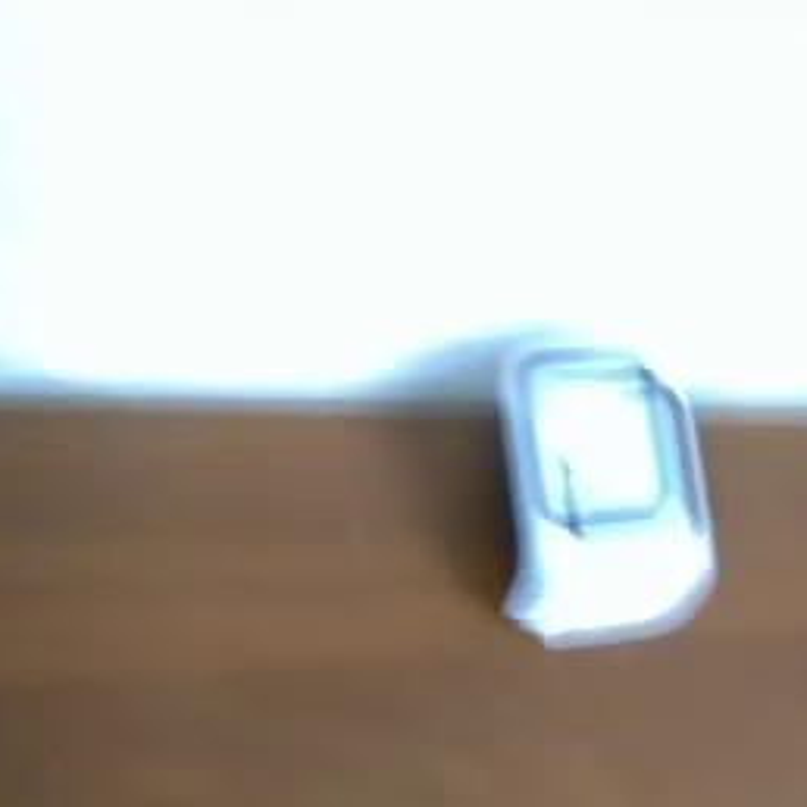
If each object's y is its pixel distance from the top edge of the image, which is nearer zero, the worktop at 73,689 or the scanner at 608,533? Return JSON.
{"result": "the scanner"}
To nest the scanner at 608,533 onto the worktop at 73,689, which horizontal direction must the scanner at 608,533 move as the camera sees it: right or left? Return JSON.
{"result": "left"}
From the camera's view, does putting your hand on the left side of the worktop at 73,689 and pushing move the worktop at 73,689 toward the scanner at 608,533? Return JSON.
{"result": "yes"}
If you crop this photo from the bottom edge upward, is the scanner at 608,533 the last of the two to be cut away, compared with the worktop at 73,689? Return JSON.
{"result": "yes"}
